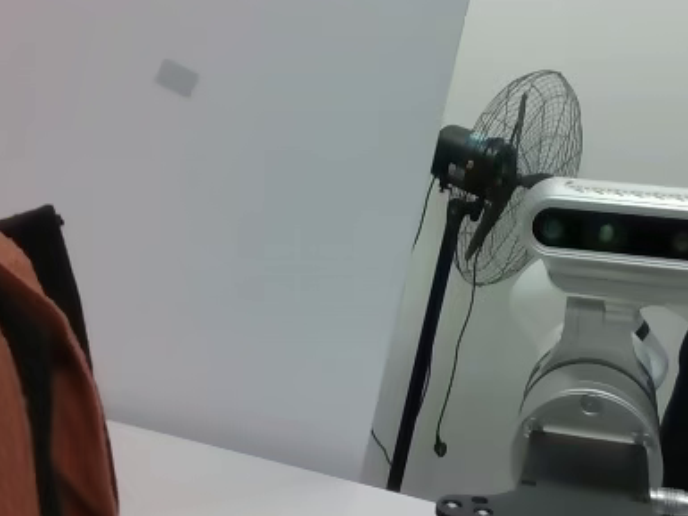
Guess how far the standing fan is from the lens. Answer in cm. 225.1 cm.
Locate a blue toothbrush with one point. Blue toothbrush not visible.
